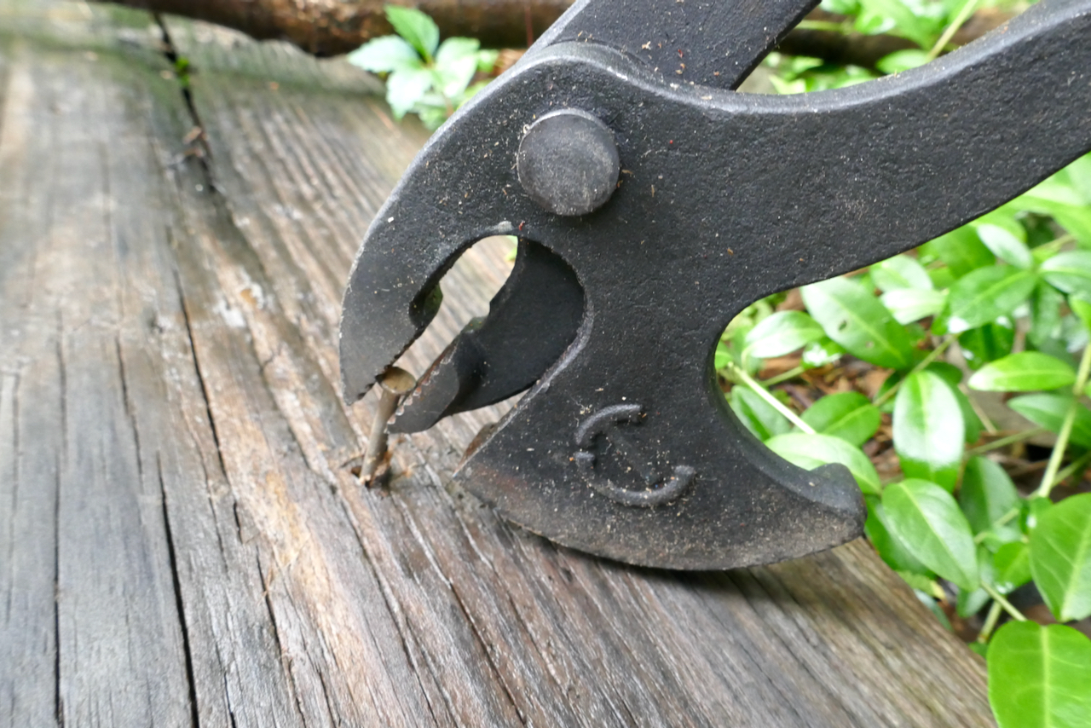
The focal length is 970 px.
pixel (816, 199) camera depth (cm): 14.9
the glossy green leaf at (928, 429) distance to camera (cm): 20.4
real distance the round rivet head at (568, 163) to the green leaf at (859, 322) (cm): 10.4
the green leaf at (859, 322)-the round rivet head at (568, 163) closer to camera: round rivet head
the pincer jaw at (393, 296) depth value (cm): 16.4
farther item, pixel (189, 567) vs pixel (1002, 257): pixel (1002, 257)
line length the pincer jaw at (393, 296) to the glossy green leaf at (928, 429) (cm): 11.6
